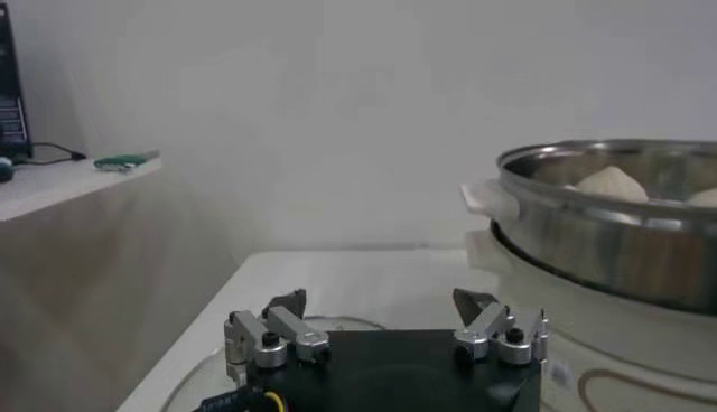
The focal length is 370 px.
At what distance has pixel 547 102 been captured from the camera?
0.610 meters

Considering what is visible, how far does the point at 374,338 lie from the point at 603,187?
0.360 meters

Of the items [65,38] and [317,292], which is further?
[65,38]

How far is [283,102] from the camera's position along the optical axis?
2.140 ft

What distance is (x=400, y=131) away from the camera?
2.132 ft

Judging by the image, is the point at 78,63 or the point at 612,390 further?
the point at 78,63

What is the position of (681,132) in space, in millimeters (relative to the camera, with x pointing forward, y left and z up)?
(607, -533, 128)

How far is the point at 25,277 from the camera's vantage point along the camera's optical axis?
82.1cm

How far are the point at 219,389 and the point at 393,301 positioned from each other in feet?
0.840

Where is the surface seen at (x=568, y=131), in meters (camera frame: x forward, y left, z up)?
(0.622, -0.351, 0.133)

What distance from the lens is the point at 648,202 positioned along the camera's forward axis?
23.8 cm

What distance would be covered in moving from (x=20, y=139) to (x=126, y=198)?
0.185 meters

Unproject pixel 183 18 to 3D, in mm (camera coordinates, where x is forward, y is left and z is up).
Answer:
(622, 305, 325)

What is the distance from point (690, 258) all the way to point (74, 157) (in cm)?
81.9

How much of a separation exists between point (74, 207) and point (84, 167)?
290mm

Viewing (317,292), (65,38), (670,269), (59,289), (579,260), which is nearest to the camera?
(670,269)

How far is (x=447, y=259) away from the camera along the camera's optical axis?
0.657m

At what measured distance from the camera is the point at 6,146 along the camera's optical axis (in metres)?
0.603

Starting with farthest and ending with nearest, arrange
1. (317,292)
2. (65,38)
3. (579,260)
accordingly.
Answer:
1. (65,38)
2. (317,292)
3. (579,260)

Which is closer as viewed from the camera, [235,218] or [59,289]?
[235,218]

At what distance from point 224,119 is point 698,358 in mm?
693

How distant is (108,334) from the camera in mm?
854

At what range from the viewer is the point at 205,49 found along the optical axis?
0.635 metres
